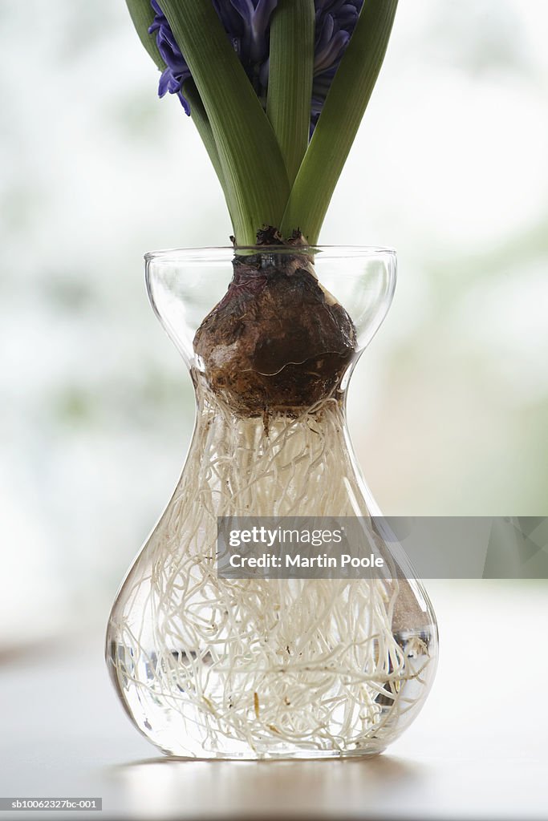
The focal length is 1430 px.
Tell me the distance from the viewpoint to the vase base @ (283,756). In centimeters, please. 42.6 centimeters
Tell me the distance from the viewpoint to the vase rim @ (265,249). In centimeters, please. 42.8 centimeters
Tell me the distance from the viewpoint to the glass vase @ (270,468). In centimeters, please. 43.4 centimeters
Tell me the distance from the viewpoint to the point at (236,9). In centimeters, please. 45.2 centimeters
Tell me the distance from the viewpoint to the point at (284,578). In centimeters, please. 42.8 centimeters
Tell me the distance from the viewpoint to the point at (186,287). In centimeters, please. 43.9 centimeters
